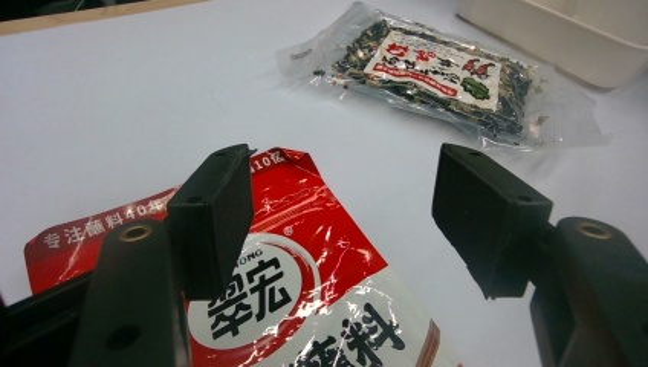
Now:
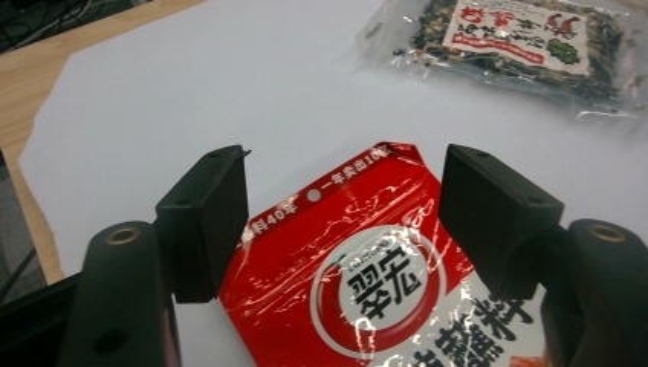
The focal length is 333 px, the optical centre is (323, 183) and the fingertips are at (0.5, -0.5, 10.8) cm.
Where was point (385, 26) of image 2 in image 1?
[314, 52]
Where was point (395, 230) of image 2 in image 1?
[275, 239]
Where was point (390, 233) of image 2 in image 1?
[269, 242]
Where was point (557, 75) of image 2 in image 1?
[466, 107]
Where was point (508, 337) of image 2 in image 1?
[373, 363]
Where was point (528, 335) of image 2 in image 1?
[395, 362]
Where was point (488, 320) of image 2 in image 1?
[355, 344]
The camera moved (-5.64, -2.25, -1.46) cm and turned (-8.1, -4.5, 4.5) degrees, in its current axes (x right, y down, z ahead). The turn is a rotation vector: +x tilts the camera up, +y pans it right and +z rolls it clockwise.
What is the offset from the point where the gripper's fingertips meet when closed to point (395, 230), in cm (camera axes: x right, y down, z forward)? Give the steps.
In image 1: (275, 239)
Lens distortion: small
With the camera's turn undone = (275, 239) rotated by (8.1, 4.5, -4.5) degrees = (305, 194)
Parallax in x = 305 - 395 = -90 px
Pixels from centre = 305 - 323 = -18 px
Depth = (focal length × move right - pixels from centre × move ahead) / parallax = (333 × (-5.64) - (-18) × (-1.46)) / (-90) = (-1878.12 - 26.28) / (-90) = -1904.4 / (-90) = 21.2 cm
Right of the camera = (x - centre x) × depth / focal length = (395 - 323) × 21.2 / 333 = 4.6 cm
Down from the camera = (y - centre y) × depth / focal length = (230 - 183) × 21.2 / 333 = 3.0 cm
Offset = (right, down, depth) - fingertips = (4.6, 3.0, 21.2) - (0.5, -0.5, 10.8) = (4.1, 3.5, 10.4) cm
Between the fingers? no
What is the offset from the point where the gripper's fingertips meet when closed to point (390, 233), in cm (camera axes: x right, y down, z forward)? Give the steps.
In image 1: (269, 242)
Lens distortion: small
With the camera's turn undone = (269, 242) rotated by (8.1, 4.5, -4.5) degrees = (299, 197)
Parallax in x = 299 - 390 = -91 px
Pixels from centre = 299 - 323 = -24 px
Depth = (focal length × move right - pixels from centre × move ahead) / parallax = (333 × (-5.64) - (-24) × (-1.46)) / (-91) = (-1878.12 - 35.04) / (-91) = -1913.16 / (-91) = 21.0 cm
Right of the camera = (x - centre x) × depth / focal length = (390 - 323) × 21.0 / 333 = 4.2 cm
Down from the camera = (y - centre y) × depth / focal length = (233 - 183) × 21.0 / 333 = 3.2 cm
Offset = (right, down, depth) - fingertips = (4.2, 3.2, 21.0) - (0.5, -0.5, 10.8) = (3.7, 3.7, 10.2) cm
Between the fingers? no
